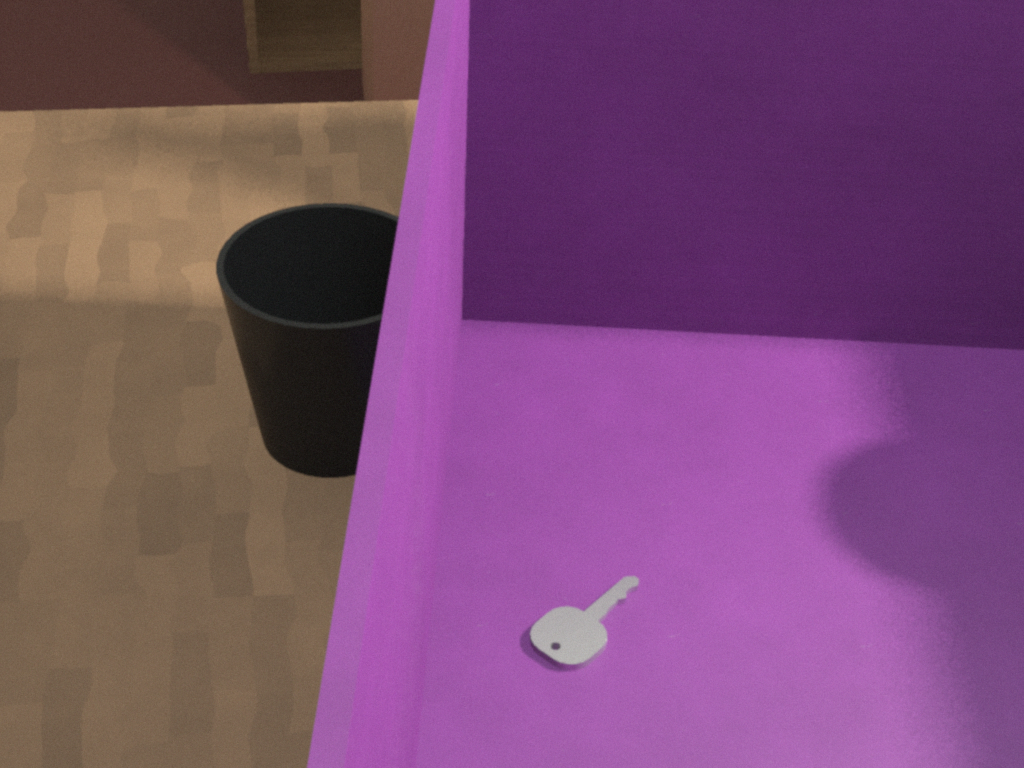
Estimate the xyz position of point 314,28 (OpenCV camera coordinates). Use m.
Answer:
(-0.312, -0.562, 2.586)

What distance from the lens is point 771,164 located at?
2.383 feet

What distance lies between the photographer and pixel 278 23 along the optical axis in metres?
2.594

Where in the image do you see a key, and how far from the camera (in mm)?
(577,629), 628 mm

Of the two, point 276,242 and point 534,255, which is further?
point 534,255

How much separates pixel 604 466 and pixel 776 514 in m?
0.076

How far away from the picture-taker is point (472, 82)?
70.7 cm

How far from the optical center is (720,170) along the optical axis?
0.729 meters

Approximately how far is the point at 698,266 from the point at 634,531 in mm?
148

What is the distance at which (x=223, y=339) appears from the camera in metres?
0.774

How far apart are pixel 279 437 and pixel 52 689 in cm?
14.4

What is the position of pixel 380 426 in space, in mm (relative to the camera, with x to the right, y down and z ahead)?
(-31, 10, 389)

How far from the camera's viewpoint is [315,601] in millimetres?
645

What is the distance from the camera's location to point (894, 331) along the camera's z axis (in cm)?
78.1

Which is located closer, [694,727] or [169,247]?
[694,727]

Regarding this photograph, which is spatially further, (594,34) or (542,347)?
(542,347)

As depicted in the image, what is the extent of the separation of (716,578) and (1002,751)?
0.128 meters

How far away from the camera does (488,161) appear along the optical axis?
73.1 cm
